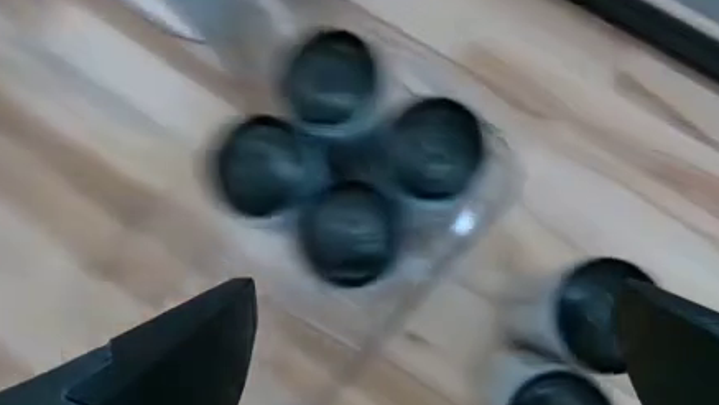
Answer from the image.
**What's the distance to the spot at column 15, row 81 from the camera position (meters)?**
Approx. 0.490 m

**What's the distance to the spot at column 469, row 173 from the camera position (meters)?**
Approx. 0.263 m

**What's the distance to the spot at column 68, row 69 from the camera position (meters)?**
Approx. 0.486 m

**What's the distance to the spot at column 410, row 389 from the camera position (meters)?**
Approx. 0.397 m

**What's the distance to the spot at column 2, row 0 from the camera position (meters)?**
Approx. 0.508 m

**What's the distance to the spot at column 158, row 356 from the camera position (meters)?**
Approx. 0.071 m

